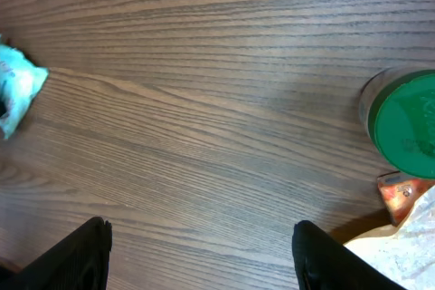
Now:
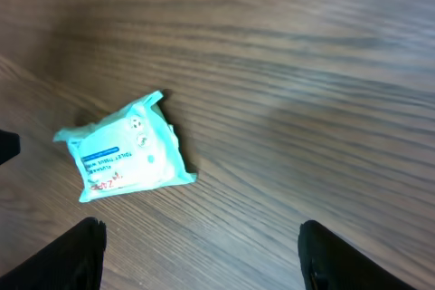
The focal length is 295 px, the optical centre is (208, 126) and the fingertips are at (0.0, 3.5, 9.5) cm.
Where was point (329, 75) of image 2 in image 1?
[213, 5]
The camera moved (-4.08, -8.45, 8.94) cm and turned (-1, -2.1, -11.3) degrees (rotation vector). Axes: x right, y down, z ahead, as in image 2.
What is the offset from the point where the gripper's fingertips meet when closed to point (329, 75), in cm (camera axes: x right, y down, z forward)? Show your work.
Same point in image 1: (213, 5)
Lens distortion: small
Without the rotation = (213, 5) rotated by (1, 2.1, 11.3) degrees = (248, 3)
Disparity in x = 248 - 329 = -81 px
Pixels from centre = 248 - 208 = 40 px
Depth = (focal length * move right - pixels from centre * move ahead) / disparity = (295 * (-4.08) - 40 * 8.94) / (-81) = (-1203.6 - 357.6) / (-81) = -1561.2 / (-81) = 19.3 cm
Right of the camera = (x - centre x) * depth / focal length = (329 - 208) * 19.3 / 295 = 7.9 cm
Down from the camera = (y - centre y) * depth / focal length = (75 - 126) * 19.3 / 295 = -3.3 cm
Offset = (right, down, depth) - fingertips = (7.9, -3.3, 19.3) - (0.0, 3.5, 9.5) = (7.9, -6.8, 9.8) cm
Between the fingers? no
